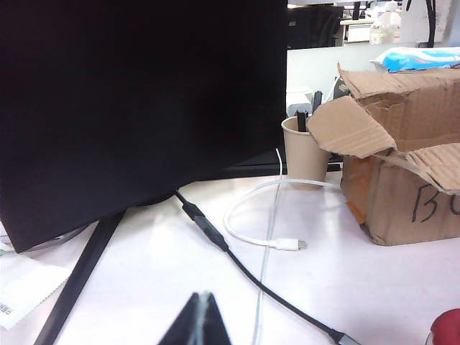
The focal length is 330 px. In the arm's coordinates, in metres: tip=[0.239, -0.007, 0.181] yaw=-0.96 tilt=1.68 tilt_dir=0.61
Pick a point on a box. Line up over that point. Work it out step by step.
Box: at (395, 131)
Going straight down, the gripper lands: below the image
Offset right in the image ≈ 0.194 m
Offset up in the image ≈ 0.311 m
Image right, in the arm's axes = (cos(yaw), sin(yaw)) = (cos(-0.96), sin(-0.96)) = (0.574, -0.819)
Image up, in the arm's axes = (-sin(yaw), cos(yaw)) = (0.819, 0.574)
Move = offset right · image right + offset up · image up = 0.194 · (0.574, -0.819) + 0.311 · (0.819, 0.574) = (0.366, 0.020) m
New position = tip + move = (0.239, -0.007) + (0.366, 0.020) = (0.605, 0.013) m
Distance to move = √(0.366² + 0.020²) = 0.367 m
Lined up before moving (within 0.02 m)? 0.367 ≥ 0.02, so no
